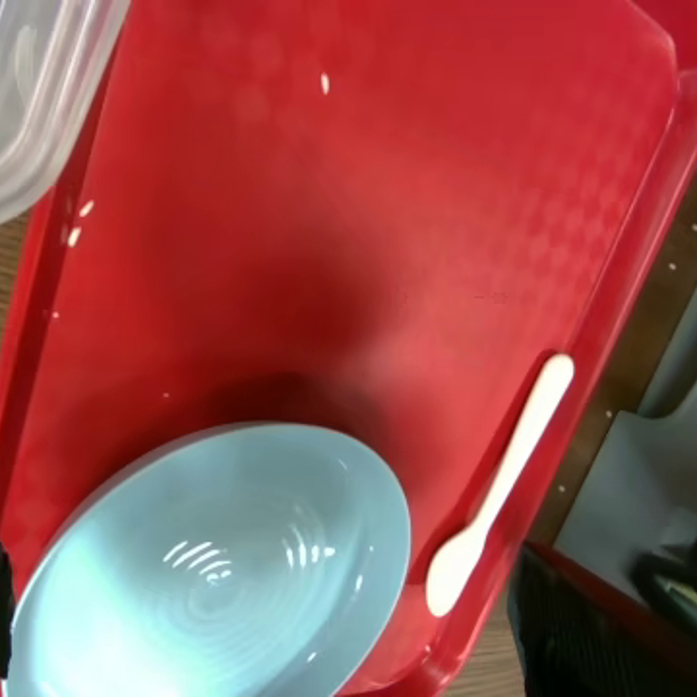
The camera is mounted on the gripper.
> Is the pale blue plate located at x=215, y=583 positioned to the left or right of the gripper in this frame?
Left.
> Along the gripper's pointing direction, would the spoon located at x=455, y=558 lie beyond a 400 mm advance? Write 1 for yes and 0 for no.
0
> how far do I still have to push forward to be even with the pale blue plate
(Unit: mm)
Approx. 133 mm.
> tell me up or down in the wrist image to point at the pale blue plate
Down.
> Can you confirm the spoon lies to the right of the end effector? Write 1 for yes and 0 for no.
1
